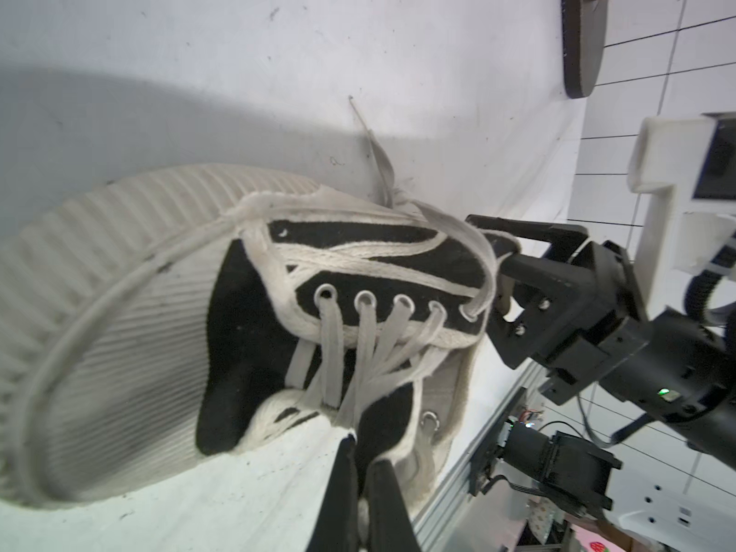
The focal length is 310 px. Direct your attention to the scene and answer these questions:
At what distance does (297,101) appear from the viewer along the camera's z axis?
0.138 meters

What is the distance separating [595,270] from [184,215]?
0.663ft

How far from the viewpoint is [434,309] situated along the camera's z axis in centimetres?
10.1

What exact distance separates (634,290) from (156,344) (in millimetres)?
223

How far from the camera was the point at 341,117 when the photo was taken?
0.520 feet

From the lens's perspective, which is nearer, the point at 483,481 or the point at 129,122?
the point at 129,122

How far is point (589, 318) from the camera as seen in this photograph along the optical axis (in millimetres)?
165

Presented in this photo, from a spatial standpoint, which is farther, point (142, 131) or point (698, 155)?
point (698, 155)

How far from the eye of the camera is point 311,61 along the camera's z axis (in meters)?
0.139

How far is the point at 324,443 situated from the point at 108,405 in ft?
0.512

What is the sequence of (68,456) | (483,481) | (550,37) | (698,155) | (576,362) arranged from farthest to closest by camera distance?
(483,481)
(550,37)
(576,362)
(698,155)
(68,456)

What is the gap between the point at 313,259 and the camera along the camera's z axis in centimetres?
8.7

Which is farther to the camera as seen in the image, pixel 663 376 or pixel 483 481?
pixel 483 481

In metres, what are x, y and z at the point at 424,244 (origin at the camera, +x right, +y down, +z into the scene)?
(0.020, -0.010, 0.109)

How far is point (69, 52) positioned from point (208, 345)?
0.086m

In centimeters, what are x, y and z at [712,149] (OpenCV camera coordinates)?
(13.8, -4.8, 13.1)

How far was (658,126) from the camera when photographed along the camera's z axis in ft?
0.459

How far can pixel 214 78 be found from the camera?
111mm

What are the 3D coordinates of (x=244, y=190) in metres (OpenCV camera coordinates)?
(-0.033, -0.022, 0.082)

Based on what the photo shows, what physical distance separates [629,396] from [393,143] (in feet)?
0.646

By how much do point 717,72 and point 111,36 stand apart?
741 mm

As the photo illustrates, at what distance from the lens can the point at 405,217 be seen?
11.2cm

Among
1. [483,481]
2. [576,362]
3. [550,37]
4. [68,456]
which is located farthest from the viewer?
[483,481]
